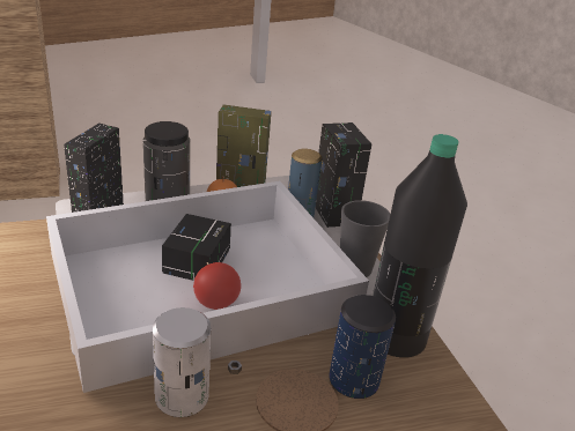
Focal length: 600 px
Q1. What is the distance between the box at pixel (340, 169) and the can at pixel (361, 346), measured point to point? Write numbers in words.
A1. forty centimetres

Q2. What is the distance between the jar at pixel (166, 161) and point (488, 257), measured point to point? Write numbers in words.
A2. one hundred sixty-eight centimetres

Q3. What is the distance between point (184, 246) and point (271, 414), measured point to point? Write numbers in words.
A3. thirty centimetres

